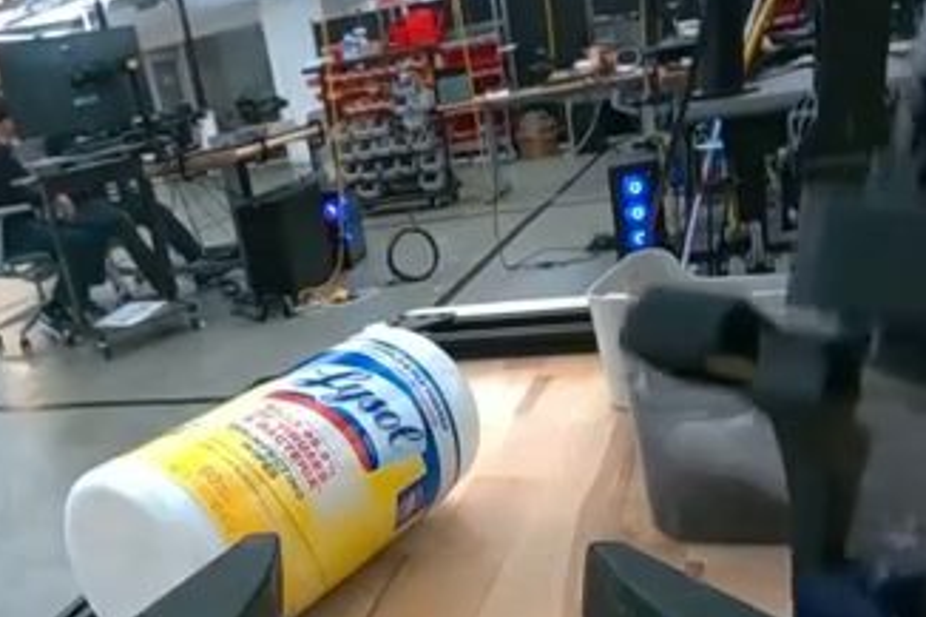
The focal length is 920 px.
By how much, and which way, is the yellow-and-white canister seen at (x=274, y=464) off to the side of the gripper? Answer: 4.7 cm to the left, more or less.
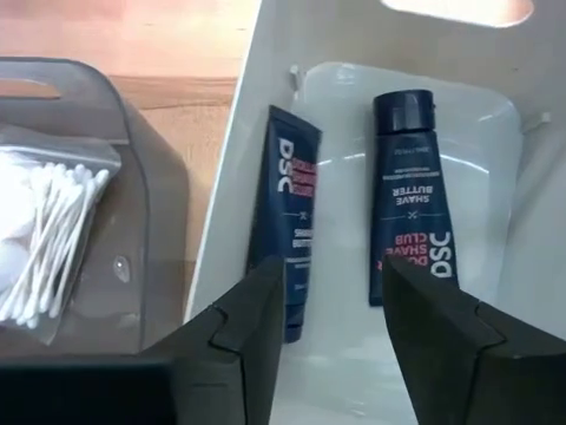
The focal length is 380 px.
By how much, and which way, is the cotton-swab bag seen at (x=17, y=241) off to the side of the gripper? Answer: 14.4 cm to the left, more or less.
